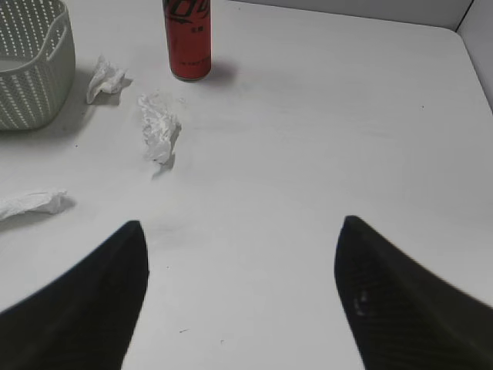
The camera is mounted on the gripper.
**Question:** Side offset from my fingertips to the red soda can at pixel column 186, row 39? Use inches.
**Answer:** Left: 2.3 in

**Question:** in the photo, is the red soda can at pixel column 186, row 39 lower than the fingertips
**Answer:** No

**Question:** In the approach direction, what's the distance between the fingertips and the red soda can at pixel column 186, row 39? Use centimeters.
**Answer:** Approx. 36.4 cm

